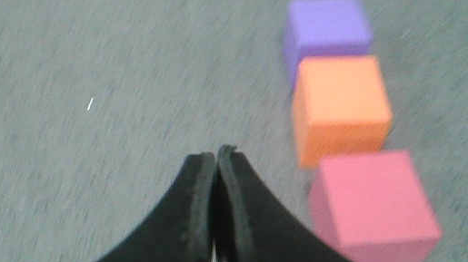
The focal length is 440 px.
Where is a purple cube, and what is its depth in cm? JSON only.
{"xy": [327, 24], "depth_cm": 39.5}
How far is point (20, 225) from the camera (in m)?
0.338
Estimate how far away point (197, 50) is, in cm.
46.7
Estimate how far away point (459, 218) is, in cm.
33.0
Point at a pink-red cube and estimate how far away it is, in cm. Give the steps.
Location: (372, 212)
Edges: (313, 220), (432, 210)
Span in pixels = √((432 − 313)² + (220 − 210)²) = 119 px
Real span ≈ 8.0 cm
Depth = focal length × real span ÷ span in pixels = 440 × 8.0 ÷ 119 = 29.6 cm
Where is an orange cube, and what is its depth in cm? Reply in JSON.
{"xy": [342, 109], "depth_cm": 32.9}
